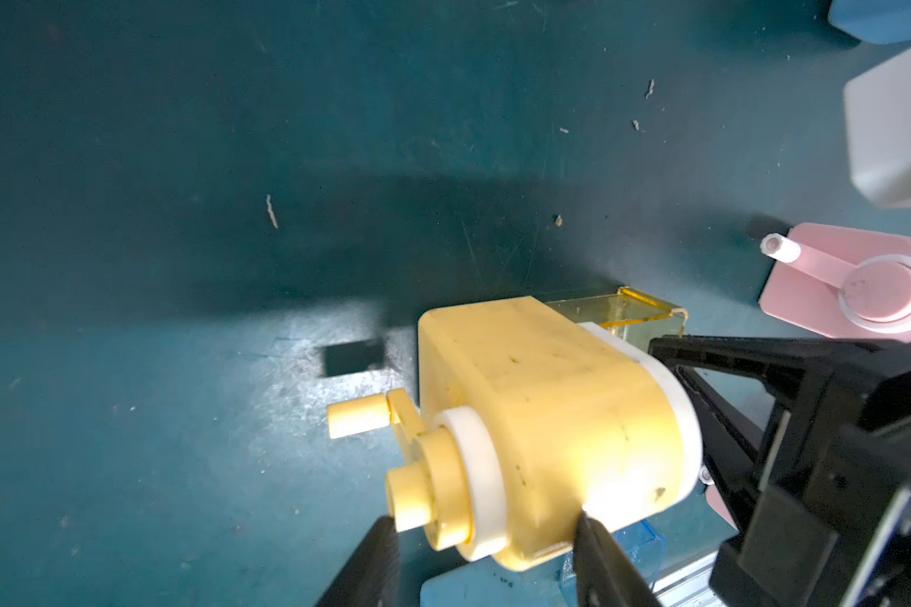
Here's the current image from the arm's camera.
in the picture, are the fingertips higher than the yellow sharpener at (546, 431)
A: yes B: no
B: no

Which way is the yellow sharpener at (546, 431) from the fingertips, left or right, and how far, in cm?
1.3 cm right

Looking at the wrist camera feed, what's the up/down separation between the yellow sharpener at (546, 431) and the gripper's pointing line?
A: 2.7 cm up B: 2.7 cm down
A: 2.7 cm up

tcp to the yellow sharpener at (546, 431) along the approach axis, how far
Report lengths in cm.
0.8 cm

